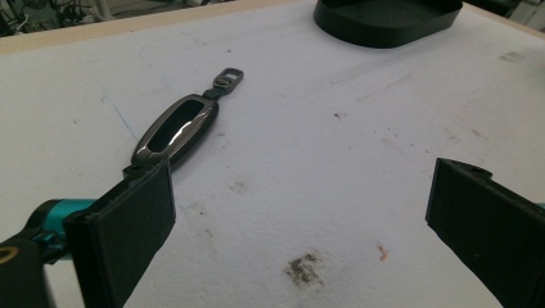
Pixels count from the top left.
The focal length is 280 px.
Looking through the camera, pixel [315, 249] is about 18 centimeters away.
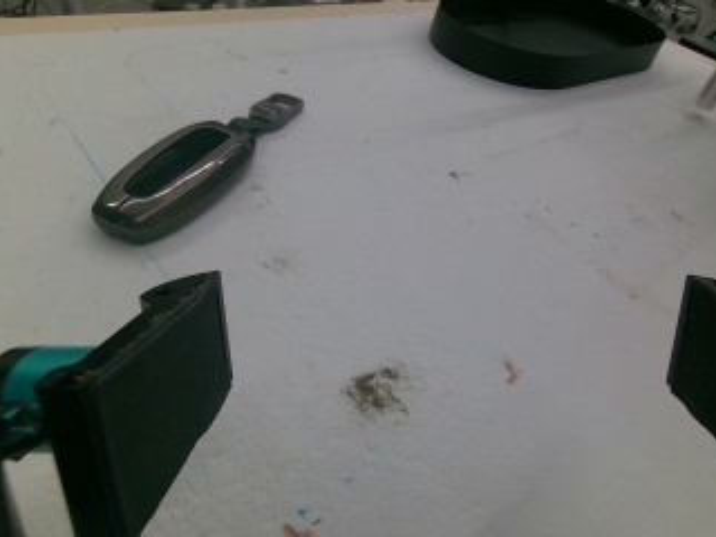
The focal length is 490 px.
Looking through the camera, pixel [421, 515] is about 15 centimeters away.
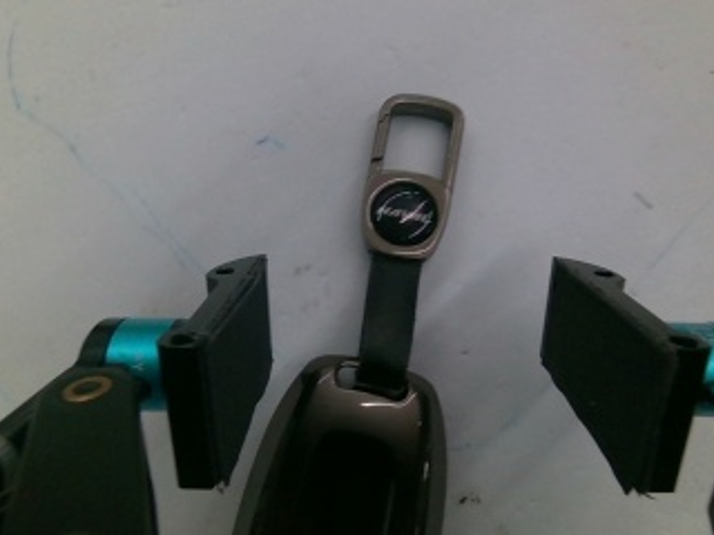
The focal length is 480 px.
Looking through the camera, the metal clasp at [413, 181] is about 11 centimeters away.
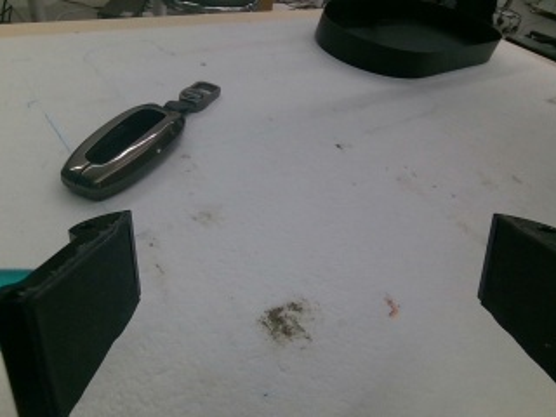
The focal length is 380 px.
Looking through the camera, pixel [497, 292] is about 9 centimeters away.
